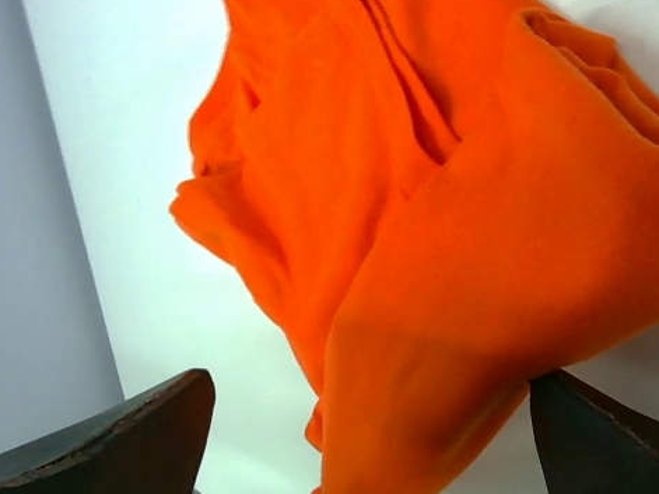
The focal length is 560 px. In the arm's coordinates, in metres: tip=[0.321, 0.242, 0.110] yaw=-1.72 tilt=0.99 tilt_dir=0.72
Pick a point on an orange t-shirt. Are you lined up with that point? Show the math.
Orange t-shirt: pixel (444, 184)
Spot straight below the gripper: (416, 362)
Gap right in the image ≈ -0.014 m (measured in the arm's xy plane; from this camera angle, the point appears right of the landing spot)
Gap up in the image ≈ 0.047 m
Image right, in the arm's axes = (cos(yaw), sin(yaw)) = (cos(-1.72), sin(-1.72)) = (-0.149, -0.989)
Image up, in the arm's axes = (-sin(yaw), cos(yaw)) = (0.989, -0.149)
Move = gap right * image right + gap up * image up = -0.014 * (-0.149, -0.989) + 0.047 * (0.989, -0.149) = (0.049, 0.007) m
New position = tip + move = (0.321, 0.242) + (0.049, 0.007) = (0.370, 0.249) m
Length of the move = sqrt(0.049^2 + 0.007^2) = 0.049 m
Lined up (within 0.02 m)? 0.049 >= 0.02, so no
